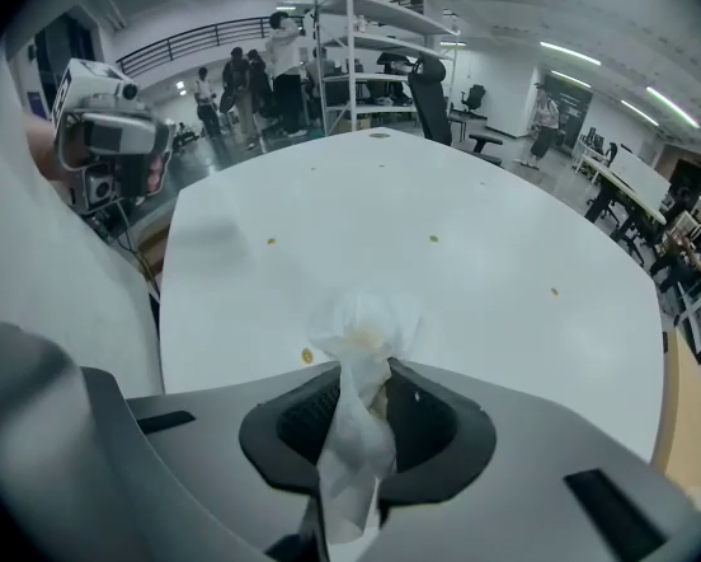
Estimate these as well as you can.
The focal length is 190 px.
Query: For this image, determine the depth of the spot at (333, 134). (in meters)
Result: Estimated at 2.074 meters.
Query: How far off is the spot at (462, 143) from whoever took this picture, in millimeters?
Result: Roughly 2877 millimeters.
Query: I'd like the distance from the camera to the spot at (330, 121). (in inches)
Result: Its depth is about 78.7 inches.
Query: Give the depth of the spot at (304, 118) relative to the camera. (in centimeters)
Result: Close to 261.1 centimeters.
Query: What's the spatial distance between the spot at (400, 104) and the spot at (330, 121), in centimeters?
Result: Around 97.0 centimeters.
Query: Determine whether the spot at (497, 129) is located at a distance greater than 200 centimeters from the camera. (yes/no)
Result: Yes
